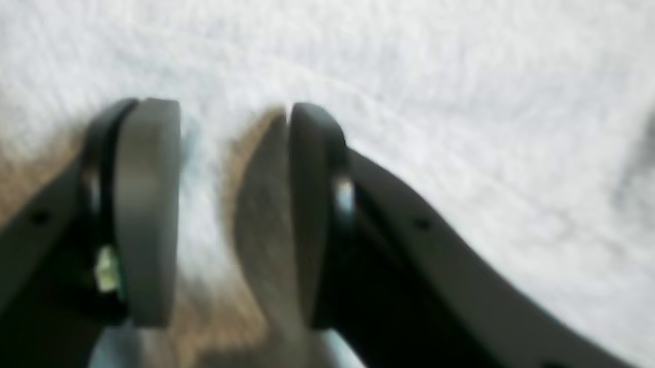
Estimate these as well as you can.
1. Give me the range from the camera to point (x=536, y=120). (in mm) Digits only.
131
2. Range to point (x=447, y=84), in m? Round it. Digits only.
0.12
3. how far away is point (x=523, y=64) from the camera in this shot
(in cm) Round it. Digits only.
13
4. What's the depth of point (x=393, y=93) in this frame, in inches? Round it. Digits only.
5
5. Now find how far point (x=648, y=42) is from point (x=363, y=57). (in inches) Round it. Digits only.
3
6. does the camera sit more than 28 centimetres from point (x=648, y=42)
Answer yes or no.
No
